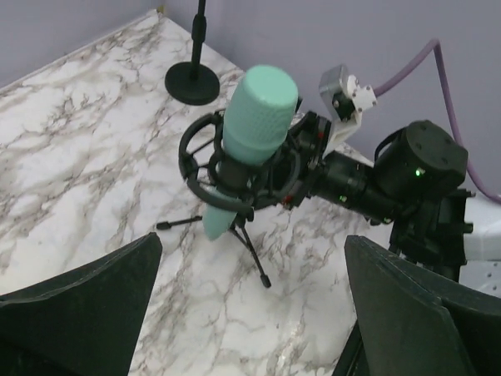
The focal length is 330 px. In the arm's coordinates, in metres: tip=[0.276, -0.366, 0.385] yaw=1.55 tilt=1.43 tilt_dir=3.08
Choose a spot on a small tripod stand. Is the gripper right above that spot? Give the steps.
Small tripod stand: at (247, 240)
Spot straight below the gripper: (190, 348)
Error right in the picture ≈ 0.068 m
Error up in the picture ≈ 0.154 m
Picture right, in the arm's axes = (cos(yaw), sin(yaw)) = (cos(1.55), sin(1.55)) = (0.021, 1.000)
Picture up, in the arm's axes = (-sin(yaw), cos(yaw)) = (-1.000, 0.021)
Move = error right × picture right + error up × picture up = 0.068 × (0.021, 1.000) + 0.154 × (-1.000, 0.021) = (-0.153, 0.071) m
New position = tip + move = (0.276, -0.366) + (-0.153, 0.071) = (0.123, -0.295) m
Length of the move = √((-0.153)² + 0.071²) = 0.169 m
Lined up (within 0.02 m)? 0.169 ≥ 0.02, so no
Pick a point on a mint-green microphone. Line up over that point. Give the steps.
Mint-green microphone: at (254, 125)
Spot straight below the gripper: (190, 348)
Error right in the picture ≈ 0.002 m
Error up in the picture ≈ 0.089 m
Picture right, in the arm's axes = (cos(yaw), sin(yaw)) = (cos(1.55), sin(1.55)) = (0.021, 1.000)
Picture up, in the arm's axes = (-sin(yaw), cos(yaw)) = (-1.000, 0.021)
Move = error right × picture right + error up × picture up = 0.002 × (0.021, 1.000) + 0.089 × (-1.000, 0.021) = (-0.089, 0.004) m
New position = tip + move = (0.276, -0.366) + (-0.089, 0.004) = (0.187, -0.362) m
Length of the move = √((-0.089)² + 0.004²) = 0.089 m
Lined up before moving (within 0.02 m)? 0.089 ≥ 0.02, so no
